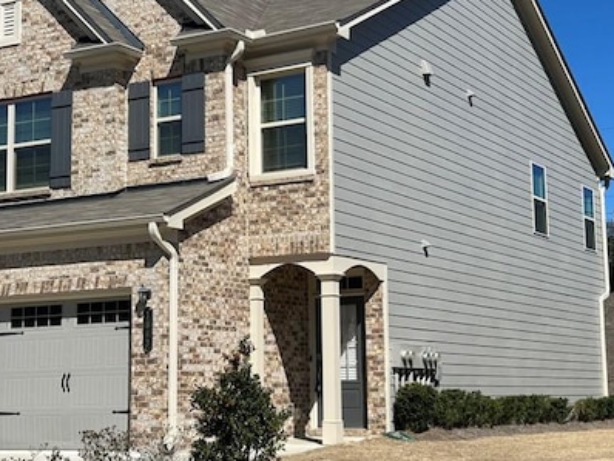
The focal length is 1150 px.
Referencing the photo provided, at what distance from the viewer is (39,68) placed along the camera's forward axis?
781 inches

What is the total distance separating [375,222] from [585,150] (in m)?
11.3

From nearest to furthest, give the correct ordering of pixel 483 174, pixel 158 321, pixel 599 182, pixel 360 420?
1. pixel 158 321
2. pixel 360 420
3. pixel 483 174
4. pixel 599 182

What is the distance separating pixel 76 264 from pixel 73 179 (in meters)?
2.25

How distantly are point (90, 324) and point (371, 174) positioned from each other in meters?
5.26

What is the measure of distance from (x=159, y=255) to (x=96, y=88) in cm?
403

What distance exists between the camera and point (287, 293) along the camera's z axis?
19.7 metres

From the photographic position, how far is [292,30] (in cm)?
1809

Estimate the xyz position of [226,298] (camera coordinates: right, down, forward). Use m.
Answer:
(-1.26, 1.05, 17.90)

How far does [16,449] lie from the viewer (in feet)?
58.6

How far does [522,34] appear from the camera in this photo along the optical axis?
2601 cm

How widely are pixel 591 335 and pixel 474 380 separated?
683cm

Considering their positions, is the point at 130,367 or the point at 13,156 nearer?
the point at 130,367

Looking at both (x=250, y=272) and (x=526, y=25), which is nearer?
(x=250, y=272)

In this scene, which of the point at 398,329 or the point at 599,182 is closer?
the point at 398,329

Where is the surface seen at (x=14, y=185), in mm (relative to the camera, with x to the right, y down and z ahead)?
(-5122, -782, 20005)

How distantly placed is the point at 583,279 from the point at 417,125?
28.6ft

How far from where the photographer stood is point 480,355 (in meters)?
22.4

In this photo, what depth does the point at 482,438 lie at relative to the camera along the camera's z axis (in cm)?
1921

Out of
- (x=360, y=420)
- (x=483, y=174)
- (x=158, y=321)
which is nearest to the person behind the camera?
(x=158, y=321)

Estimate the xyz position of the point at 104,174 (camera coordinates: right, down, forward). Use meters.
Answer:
(-3.38, -0.92, 19.05)

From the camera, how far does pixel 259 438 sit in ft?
43.2

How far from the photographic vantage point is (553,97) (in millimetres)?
27257
